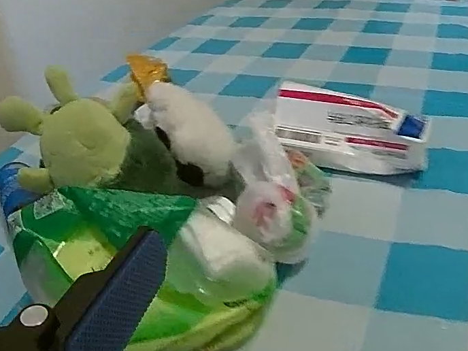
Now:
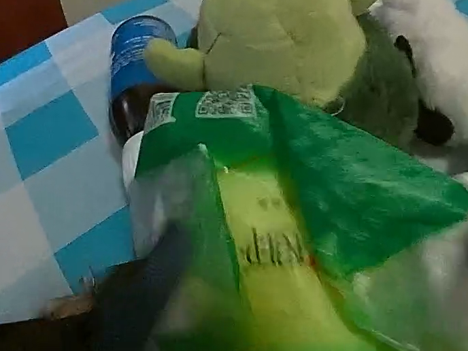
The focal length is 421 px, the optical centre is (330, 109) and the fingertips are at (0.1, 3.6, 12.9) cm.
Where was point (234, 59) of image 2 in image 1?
[62, 166]
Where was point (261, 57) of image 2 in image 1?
[74, 161]
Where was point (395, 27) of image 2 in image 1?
[157, 122]
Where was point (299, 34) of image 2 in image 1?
[89, 143]
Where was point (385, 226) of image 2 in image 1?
[160, 232]
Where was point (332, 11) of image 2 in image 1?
[104, 125]
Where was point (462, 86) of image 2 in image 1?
[199, 144]
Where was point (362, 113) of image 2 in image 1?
[132, 176]
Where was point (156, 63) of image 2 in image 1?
[26, 182]
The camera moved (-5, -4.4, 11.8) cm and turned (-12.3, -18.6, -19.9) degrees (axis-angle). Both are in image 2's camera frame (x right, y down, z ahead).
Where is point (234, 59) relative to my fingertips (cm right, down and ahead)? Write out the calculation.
Same point in image 1: (62, 166)
Lens distortion: too large to triangulate
Depth ≈ 13.9 cm
Right of the camera = (x - centre x) · depth / focal length = (234 - 330) · 13.9 / 421 = -3.2 cm
Down from the camera = (y - centre y) · depth / focal length = (59 - 109) · 13.9 / 421 = -1.7 cm
Offset = (right, down, depth) - fingertips = (-3.2, -1.7, 13.9) - (0.1, 3.6, 12.9) = (-3.3, -5.3, 1.0) cm
Would the fingertips close on that exact spot? no
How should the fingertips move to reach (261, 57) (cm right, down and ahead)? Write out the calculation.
Same point in image 1: (74, 161)
Lens distortion: too large to triangulate
Depth ≈ 13.7 cm
Right of the camera = (x - centre x) · depth / focal length = (261 - 330) · 13.7 / 421 = -2.2 cm
Down from the camera = (y - centre y) · depth / focal length = (57 - 109) · 13.7 / 421 = -1.7 cm
Offset = (right, down, depth) - fingertips = (-2.2, -1.7, 13.7) - (0.1, 3.6, 12.9) = (-2.3, -5.3, 0.8) cm
Would the fingertips close on that exact spot? no
